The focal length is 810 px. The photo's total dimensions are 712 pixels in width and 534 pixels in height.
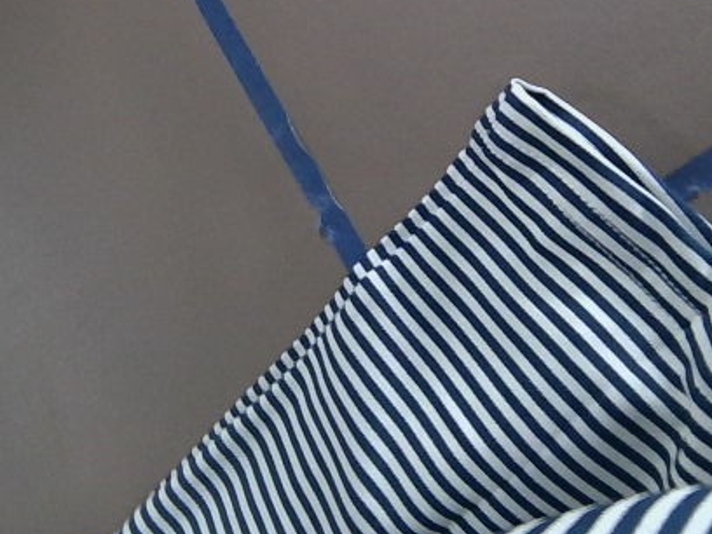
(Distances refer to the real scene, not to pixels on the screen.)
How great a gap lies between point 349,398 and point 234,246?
0.228ft

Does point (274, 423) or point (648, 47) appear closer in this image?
point (648, 47)

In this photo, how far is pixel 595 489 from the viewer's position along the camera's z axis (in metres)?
0.226

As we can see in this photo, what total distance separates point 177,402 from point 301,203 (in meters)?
0.084

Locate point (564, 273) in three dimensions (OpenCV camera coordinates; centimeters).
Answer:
(6.0, 0.2, 23.1)

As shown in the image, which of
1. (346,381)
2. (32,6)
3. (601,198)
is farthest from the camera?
(32,6)

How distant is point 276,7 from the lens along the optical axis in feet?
0.941

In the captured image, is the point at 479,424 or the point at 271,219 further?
the point at 271,219

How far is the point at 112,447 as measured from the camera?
11.82 inches

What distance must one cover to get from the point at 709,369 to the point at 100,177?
225 mm

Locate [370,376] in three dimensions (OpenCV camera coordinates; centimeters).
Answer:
(0.5, 3.4, 25.5)

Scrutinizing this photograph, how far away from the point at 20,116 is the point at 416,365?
0.203 m

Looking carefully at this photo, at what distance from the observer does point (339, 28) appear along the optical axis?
276 millimetres

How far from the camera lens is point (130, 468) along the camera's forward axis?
0.297 metres

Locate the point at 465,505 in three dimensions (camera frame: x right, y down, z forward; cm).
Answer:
(3.2, 6.9, 24.0)

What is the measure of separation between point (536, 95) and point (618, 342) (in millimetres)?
76

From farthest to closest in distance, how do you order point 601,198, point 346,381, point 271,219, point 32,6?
point 32,6 → point 271,219 → point 346,381 → point 601,198

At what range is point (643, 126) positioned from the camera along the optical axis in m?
0.230

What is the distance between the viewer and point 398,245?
0.257 m

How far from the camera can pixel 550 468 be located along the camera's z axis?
22.8 centimetres

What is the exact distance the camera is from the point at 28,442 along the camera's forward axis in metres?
0.316

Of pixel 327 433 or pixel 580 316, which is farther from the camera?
pixel 327 433

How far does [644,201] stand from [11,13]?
10.81 inches
